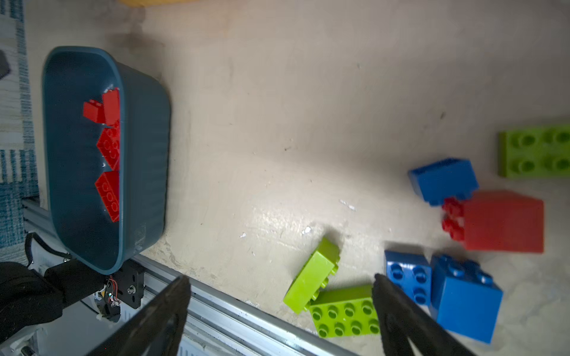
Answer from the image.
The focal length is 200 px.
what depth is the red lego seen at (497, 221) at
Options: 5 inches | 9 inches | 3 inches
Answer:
5 inches
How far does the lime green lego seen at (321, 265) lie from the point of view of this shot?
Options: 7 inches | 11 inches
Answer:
7 inches
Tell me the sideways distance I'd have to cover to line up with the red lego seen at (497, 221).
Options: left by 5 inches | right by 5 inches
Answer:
right by 5 inches
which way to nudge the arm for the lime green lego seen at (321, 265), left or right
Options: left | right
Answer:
right
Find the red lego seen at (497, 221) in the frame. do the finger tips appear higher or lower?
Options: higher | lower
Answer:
lower
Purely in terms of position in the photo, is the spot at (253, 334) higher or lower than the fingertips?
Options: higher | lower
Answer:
lower
